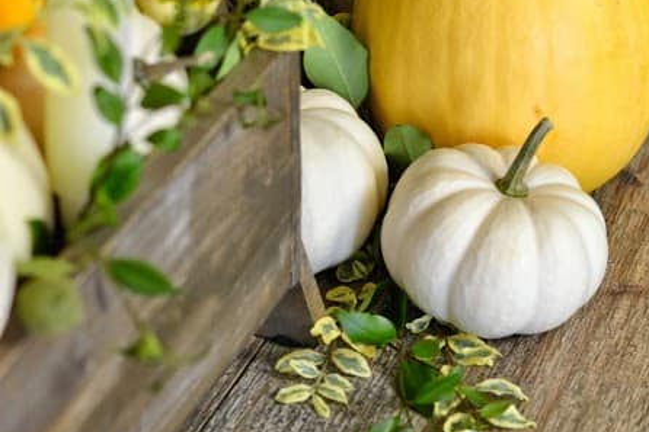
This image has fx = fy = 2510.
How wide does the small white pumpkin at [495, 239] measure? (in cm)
approximately 9.9 centimeters
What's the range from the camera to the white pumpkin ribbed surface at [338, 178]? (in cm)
approximately 113.6 centimeters
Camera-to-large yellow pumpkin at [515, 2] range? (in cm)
approximately 116.9 centimeters
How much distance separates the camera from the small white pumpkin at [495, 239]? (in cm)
approximately 109.2 centimeters
